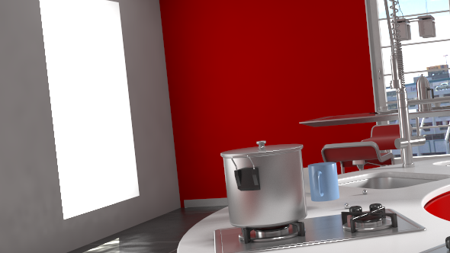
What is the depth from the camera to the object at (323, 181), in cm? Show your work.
Edge pixels: (321, 162), (326, 201)
Real size across the view ≈ 10.8 cm
Size in pixels = √((326 - 321)² + (201 - 162)²) = 39 px
Focal length ≈ 680 px
Distance from the camera = focal length · real size / size in pixels = 680 · 10.8 / 39 = 188.3 cm
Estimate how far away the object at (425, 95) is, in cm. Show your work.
Edge pixels: (423, 75), (426, 111)
Real size across the view ≈ 28.5 cm
Size in pixels = √((426 - 423)² + (111 - 75)²) = 36 px
Distance from the camera = focal length · real size / size in pixels = 680 · 28.5 / 36 = 538.3 cm
